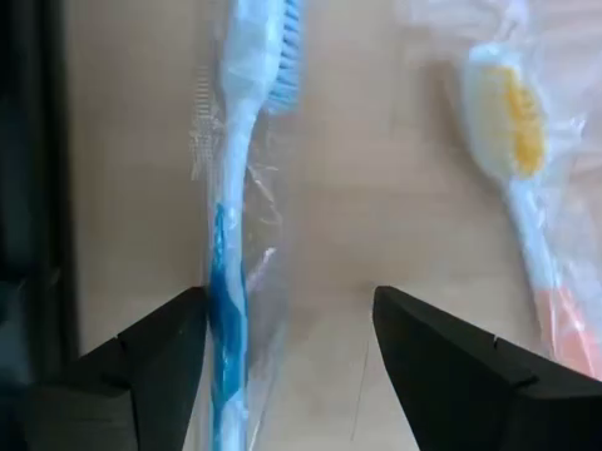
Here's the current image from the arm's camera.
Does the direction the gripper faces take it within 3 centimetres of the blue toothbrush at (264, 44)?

No

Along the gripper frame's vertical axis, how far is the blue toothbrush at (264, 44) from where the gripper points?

Up: 6.4 centimetres

